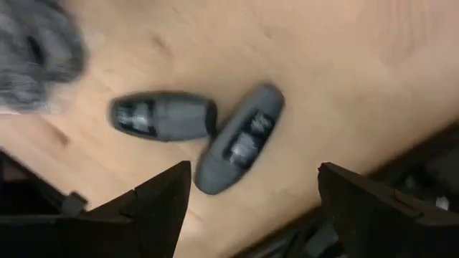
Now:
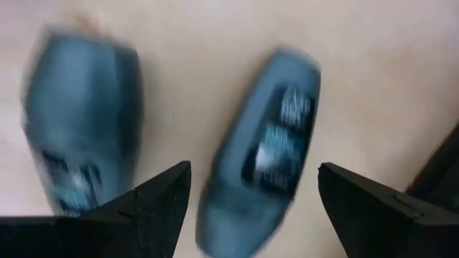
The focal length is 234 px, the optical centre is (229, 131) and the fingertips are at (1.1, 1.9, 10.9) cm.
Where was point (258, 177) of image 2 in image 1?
[231, 157]
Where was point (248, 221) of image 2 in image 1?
[221, 174]
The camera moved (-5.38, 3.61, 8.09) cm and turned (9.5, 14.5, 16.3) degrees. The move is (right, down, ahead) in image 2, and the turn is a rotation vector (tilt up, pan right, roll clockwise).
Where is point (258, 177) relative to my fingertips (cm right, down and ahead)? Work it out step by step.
Match in image 1: (231, 157)
Lens distortion: small
Without the rotation = (231, 157) rotated by (-9.5, -14.5, -16.3) degrees = (184, 205)
Parallax in x = 184 - 258 = -74 px
Pixels from centre = 184 - 229 = -45 px
Depth = (focal length * move right - pixels from centre * move ahead) / parallax = (234 * (-5.38) - (-45) * 8.09) / (-74) = (-1258.92 - (-364.05)) / (-74) = -894.87 / (-74) = 12.1 cm
Right of the camera = (x - centre x) * depth / focal length = (258 - 229) * 12.1 / 234 = 1.5 cm
Down from the camera = (y - centre y) * depth / focal length = (177 - 131) * 12.1 / 234 = 2.4 cm
Offset = (right, down, depth) - fingertips = (1.5, 2.4, 12.1) - (1.1, 1.9, 10.9) = (0.4, 0.5, 1.2) cm
If I closed now, would that point be between the fingertips? maybe
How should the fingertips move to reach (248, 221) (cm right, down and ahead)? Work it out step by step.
Match in image 1: (221, 174)
Lens distortion: small
Without the rotation = (221, 174) rotated by (-9.5, -14.5, -16.3) degrees = (178, 227)
Parallax in x = 178 - 248 = -70 px
Pixels from centre = 178 - 229 = -51 px
Depth = (focal length * move right - pixels from centre * move ahead) / parallax = (234 * (-5.38) - (-51) * 8.09) / (-70) = (-1258.92 - (-412.59)) / (-70) = -846.33 / (-70) = 12.1 cm
Right of the camera = (x - centre x) * depth / focal length = (248 - 229) * 12.1 / 234 = 1.0 cm
Down from the camera = (y - centre y) * depth / focal length = (221 - 131) * 12.1 / 234 = 4.7 cm
Offset = (right, down, depth) - fingertips = (1.0, 4.7, 12.1) - (1.1, 1.9, 10.9) = (-0.1, 2.8, 1.2) cm
If I closed now, would that point be between the fingertips? no
